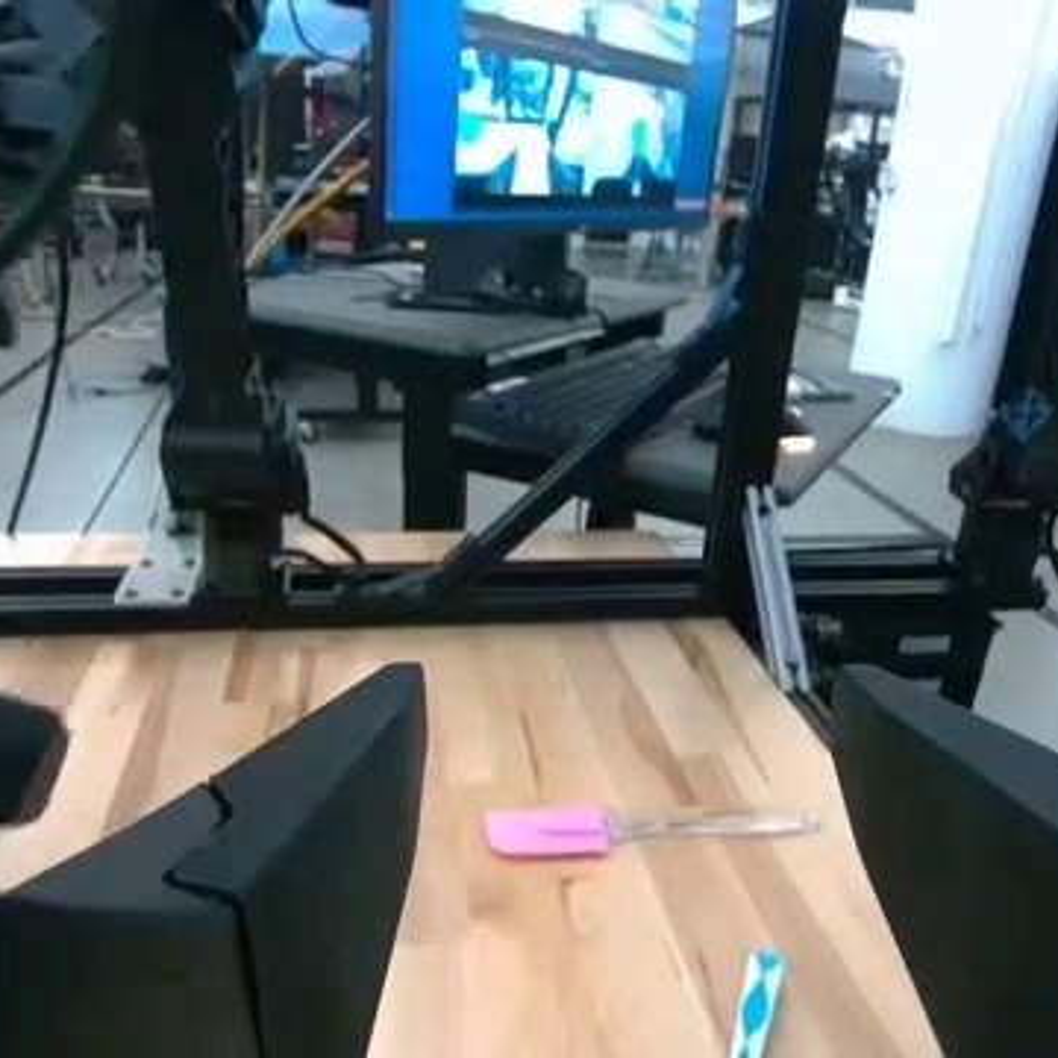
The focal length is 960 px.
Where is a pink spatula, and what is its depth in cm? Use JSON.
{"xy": [542, 833], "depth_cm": 48.2}
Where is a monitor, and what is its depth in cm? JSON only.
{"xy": [553, 98], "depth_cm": 103.8}
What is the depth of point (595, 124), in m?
1.11
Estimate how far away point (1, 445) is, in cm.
340.5
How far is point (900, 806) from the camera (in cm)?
9.0
